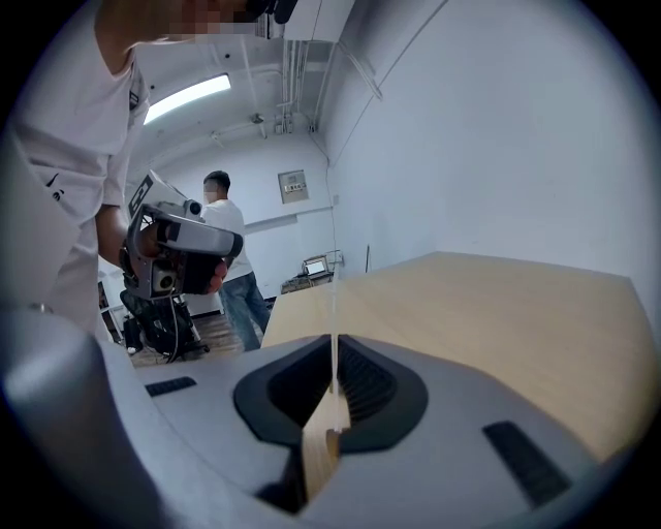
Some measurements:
In terms of distance to the camera, between the point at <458, 312> and the point at <238, 293> the larger belongs to the point at <238, 293>.
The point at <229, 136> sits deeper in the scene than the point at <198, 345>, by 0.49 m.
In this image, the depth of the point at <302, 238> is roughly 2.68 m.
The z-distance from the camera to the point at <443, 274> is 0.53 m.
